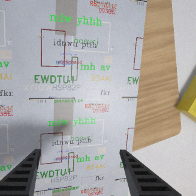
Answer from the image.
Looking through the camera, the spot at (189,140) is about 30.9 centimeters away.
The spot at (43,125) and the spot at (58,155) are 4.3 centimeters apart.
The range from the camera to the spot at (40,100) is 20.3 centimeters.
